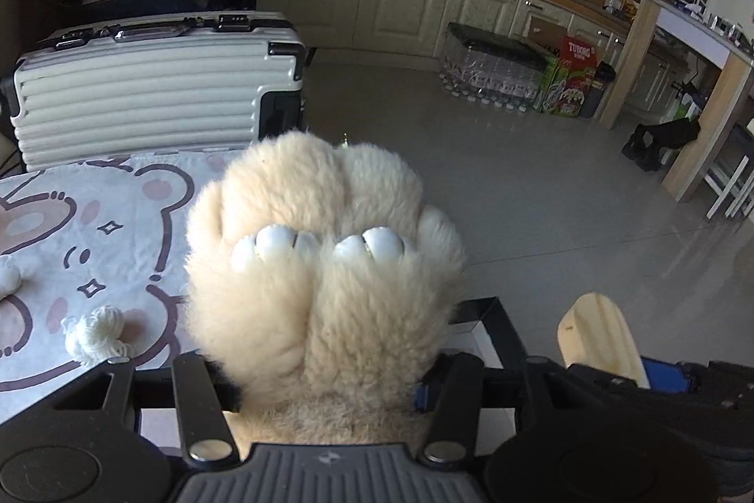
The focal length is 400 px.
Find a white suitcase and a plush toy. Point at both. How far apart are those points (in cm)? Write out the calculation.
White suitcase: at (194, 80), depth ~ 52.9 cm
Plush toy: at (324, 275), depth ~ 9.8 cm
Gap across the image ~ 31.6 cm
Depth gap = 52.9 - 9.8 = 43.1 cm
Distance = sqrt(gap across the image**2 + depth gap**2) = sqrt(31.6**2 + 43.1**2) = 53.4 cm
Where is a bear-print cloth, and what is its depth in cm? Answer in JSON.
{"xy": [96, 232], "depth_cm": 46.9}
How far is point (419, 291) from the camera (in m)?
0.099
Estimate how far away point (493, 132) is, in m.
1.214
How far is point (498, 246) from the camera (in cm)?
82.3
